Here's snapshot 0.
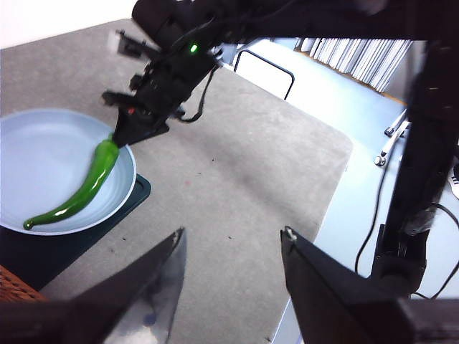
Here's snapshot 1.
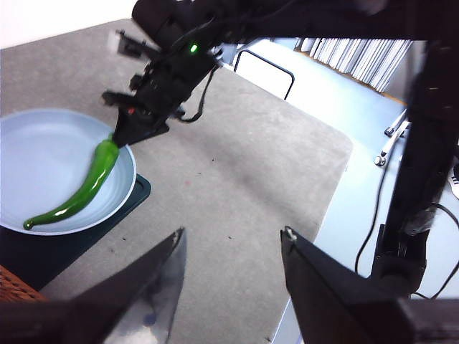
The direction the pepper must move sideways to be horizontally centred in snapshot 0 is right.
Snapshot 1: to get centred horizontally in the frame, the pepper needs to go right.
